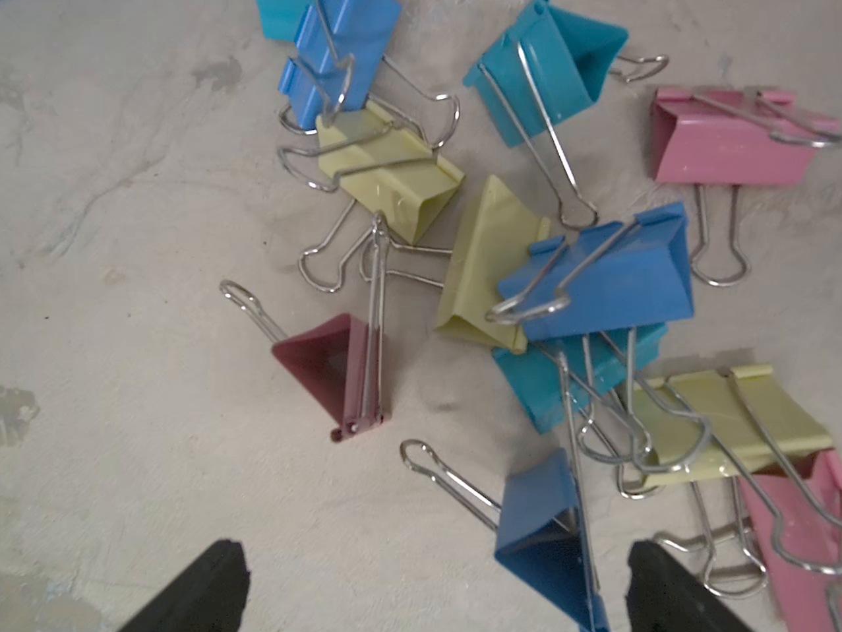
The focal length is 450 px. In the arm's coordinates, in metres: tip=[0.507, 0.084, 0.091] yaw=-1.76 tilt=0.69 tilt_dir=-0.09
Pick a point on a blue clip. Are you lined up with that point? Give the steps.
Blue clip: pixel (542, 529)
Where the gripper would land if it went straight down: (454, 507)
Error right in the image ≈ 0.026 m
Error up in the image ≈ 0.004 m
Image right, in the arm's axes = (cos(yaw), sin(yaw)) = (cos(-1.76), sin(-1.76)) = (-0.188, -0.982)
Image up, in the arm's axes = (-sin(yaw), cos(yaw)) = (0.982, -0.188)
Move = error right · image right + error up · image up = 0.026 · (-0.188, -0.982) + 0.004 · (0.982, -0.188) = (-0.001, -0.026) m
Goal = tip + move = (0.507, 0.084) + (-0.001, -0.026) = (0.506, 0.058) m
Length of the move = √((-0.001)² + (-0.026)²) = 0.026 m
Lined up (within 0.02 m)? 0.026 ≥ 0.02, so no
